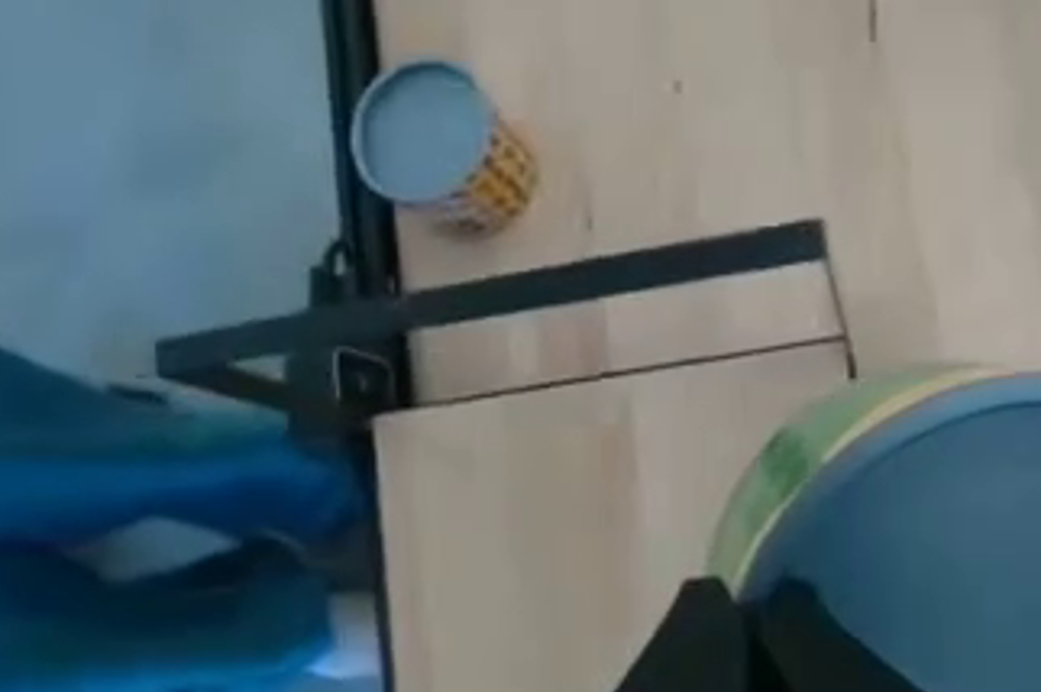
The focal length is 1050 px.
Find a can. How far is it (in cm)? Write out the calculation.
Pixel: (441, 153)
Opposite edges: (377, 77), (498, 229)
Apparent size = sqrt((498 - 377)**2 + (229 - 77)**2) = 194 px
Physical size ~ 8.2 cm
Depth = focal length * physical size / apparent size = 1050 * 8.2 / 194 = 44.4 cm
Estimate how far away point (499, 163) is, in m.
0.450
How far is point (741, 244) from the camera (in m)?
0.272
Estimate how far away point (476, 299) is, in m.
0.289
